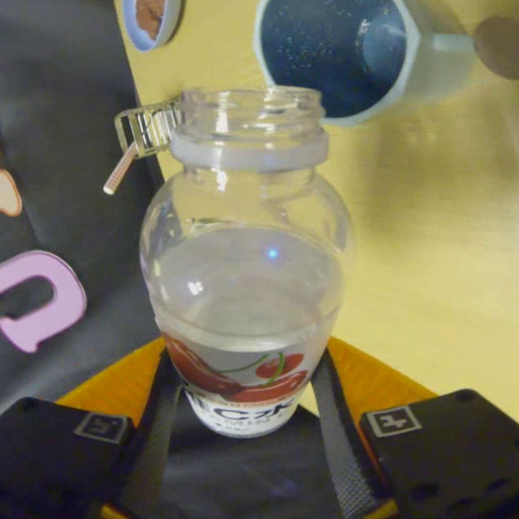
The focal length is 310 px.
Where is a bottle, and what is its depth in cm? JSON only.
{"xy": [246, 221], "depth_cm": 7.9}
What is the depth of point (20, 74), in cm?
48.4
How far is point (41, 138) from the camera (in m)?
0.56
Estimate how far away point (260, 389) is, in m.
0.10
